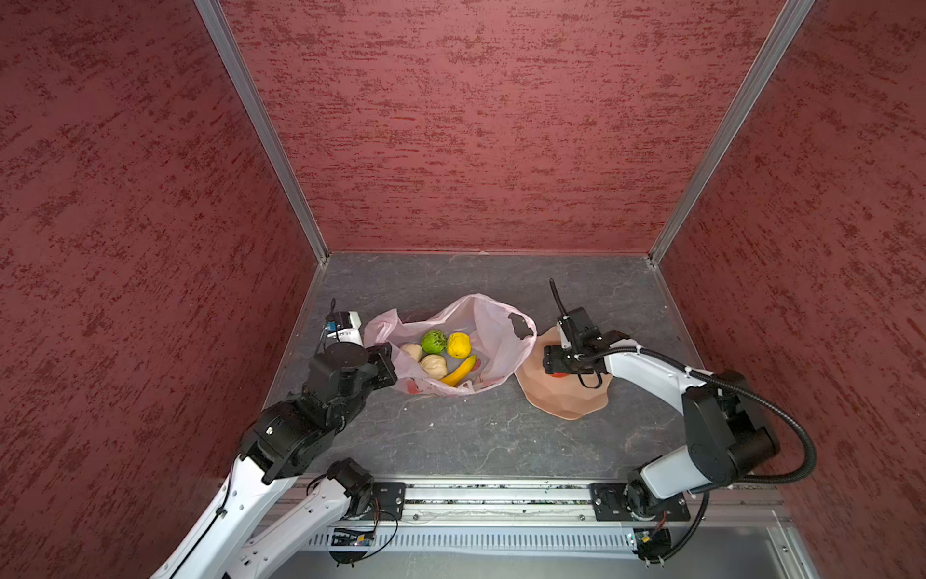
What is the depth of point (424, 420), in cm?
86.9
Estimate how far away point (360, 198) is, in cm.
109.5
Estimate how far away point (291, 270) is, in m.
1.075
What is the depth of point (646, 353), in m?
0.591
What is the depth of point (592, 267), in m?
1.224
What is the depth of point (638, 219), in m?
1.157
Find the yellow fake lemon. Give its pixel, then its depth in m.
(458, 344), 0.945 m
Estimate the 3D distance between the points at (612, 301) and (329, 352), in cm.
90.8
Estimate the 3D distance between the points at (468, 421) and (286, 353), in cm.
58.8
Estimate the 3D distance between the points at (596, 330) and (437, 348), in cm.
42.0
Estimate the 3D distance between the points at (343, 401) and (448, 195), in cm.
75.0
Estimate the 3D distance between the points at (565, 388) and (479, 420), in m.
0.242
